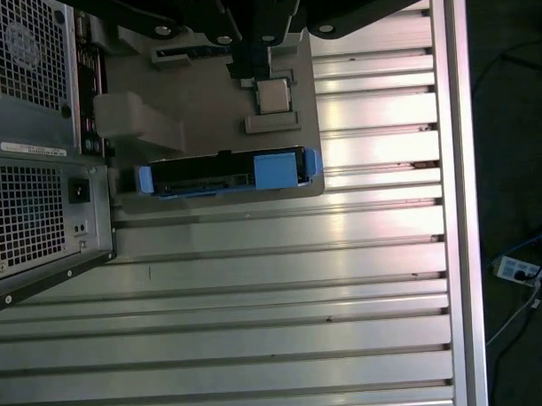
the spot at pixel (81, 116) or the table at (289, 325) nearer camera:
the spot at pixel (81, 116)
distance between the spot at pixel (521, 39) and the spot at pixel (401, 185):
115.1 cm
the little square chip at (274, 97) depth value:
35.5 cm
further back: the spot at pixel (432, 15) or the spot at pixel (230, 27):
the spot at pixel (432, 15)
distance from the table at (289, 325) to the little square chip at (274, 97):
24.5 cm
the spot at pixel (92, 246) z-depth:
36.3 cm
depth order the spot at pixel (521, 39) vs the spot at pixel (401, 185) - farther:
the spot at pixel (521, 39)
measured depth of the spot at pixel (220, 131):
36.7 cm
